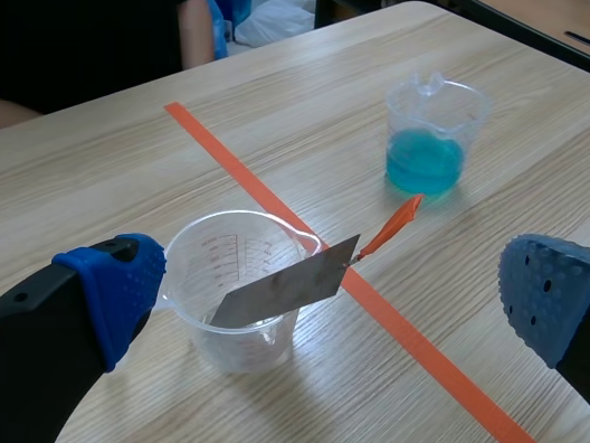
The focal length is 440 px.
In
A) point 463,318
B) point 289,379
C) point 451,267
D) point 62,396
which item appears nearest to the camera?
point 62,396

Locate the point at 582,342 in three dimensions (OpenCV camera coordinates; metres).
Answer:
(0.056, 0.024, 0.084)

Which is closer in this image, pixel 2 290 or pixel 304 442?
pixel 304 442

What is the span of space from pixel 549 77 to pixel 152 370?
0.645m

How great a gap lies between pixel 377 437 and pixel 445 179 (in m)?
0.251

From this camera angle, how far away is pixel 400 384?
309 mm

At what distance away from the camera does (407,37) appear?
68.6 centimetres

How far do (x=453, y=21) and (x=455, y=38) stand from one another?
0.060m

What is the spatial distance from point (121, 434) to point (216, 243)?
139 millimetres

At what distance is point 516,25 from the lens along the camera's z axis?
778 millimetres

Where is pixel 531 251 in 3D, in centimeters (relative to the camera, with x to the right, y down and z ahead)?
(5.2, 0.6, 9.5)

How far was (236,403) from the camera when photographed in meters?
0.297

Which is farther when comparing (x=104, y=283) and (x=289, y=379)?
(x=289, y=379)

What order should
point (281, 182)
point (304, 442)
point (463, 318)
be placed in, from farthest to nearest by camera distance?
point (281, 182), point (463, 318), point (304, 442)

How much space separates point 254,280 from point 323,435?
0.117 meters

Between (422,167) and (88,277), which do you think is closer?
(88,277)

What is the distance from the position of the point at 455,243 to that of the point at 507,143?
7.38 inches

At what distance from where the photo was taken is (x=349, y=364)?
31.9cm

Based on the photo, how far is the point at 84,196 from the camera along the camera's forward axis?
428 mm

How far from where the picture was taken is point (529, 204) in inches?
17.46

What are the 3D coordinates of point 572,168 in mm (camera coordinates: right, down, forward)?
(311, -60, 489)

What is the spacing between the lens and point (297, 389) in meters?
0.305

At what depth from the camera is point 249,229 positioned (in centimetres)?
30.2
